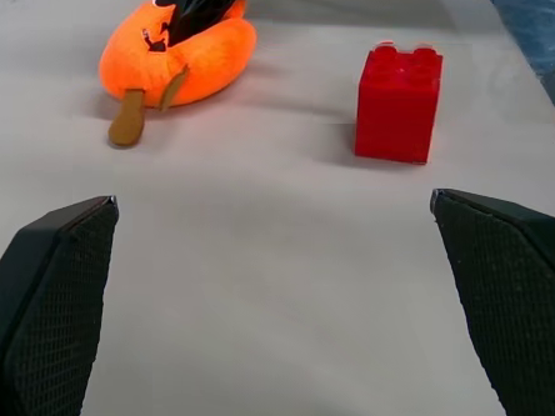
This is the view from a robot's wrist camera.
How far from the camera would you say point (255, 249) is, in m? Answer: It's about 0.190 m away.
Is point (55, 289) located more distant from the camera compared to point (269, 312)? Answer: no
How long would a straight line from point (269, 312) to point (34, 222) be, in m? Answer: That's roughly 0.101 m.
